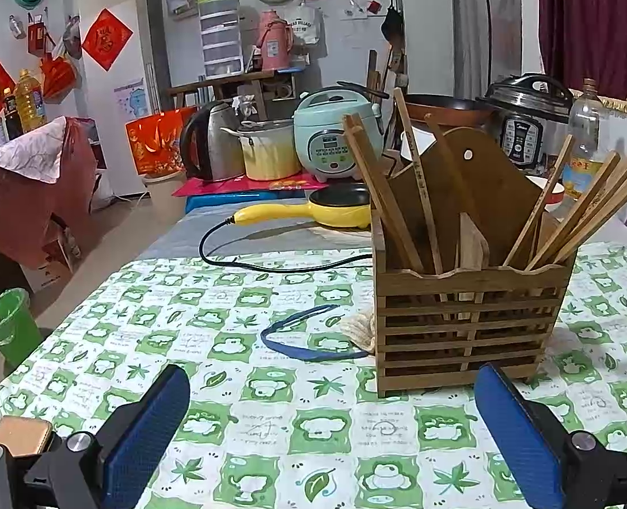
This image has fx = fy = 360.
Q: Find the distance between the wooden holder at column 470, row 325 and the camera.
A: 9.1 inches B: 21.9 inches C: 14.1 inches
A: A: 9.1 inches
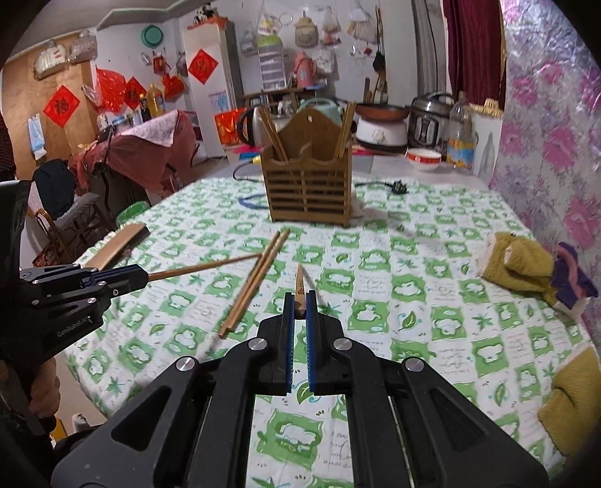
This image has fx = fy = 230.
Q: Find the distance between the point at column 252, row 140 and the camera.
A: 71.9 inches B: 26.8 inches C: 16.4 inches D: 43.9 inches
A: D: 43.9 inches
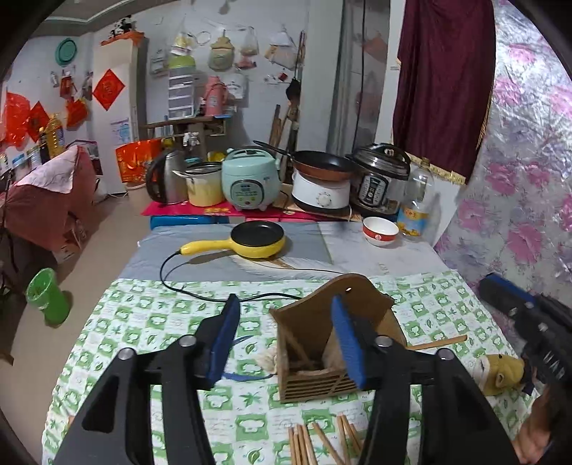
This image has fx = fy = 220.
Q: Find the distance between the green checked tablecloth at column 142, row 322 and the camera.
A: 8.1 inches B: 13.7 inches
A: B: 13.7 inches
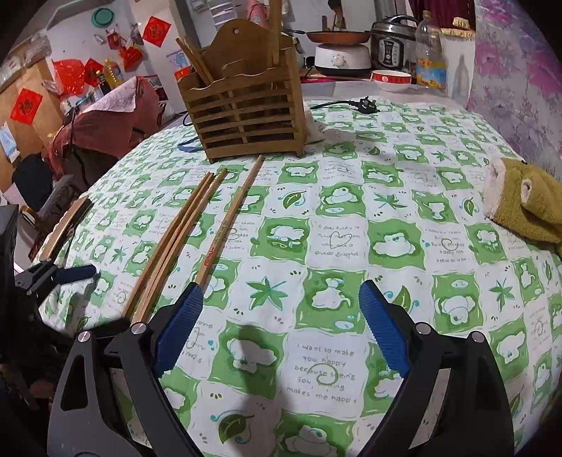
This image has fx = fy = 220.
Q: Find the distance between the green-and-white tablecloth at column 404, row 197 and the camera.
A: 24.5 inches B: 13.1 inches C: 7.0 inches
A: C: 7.0 inches
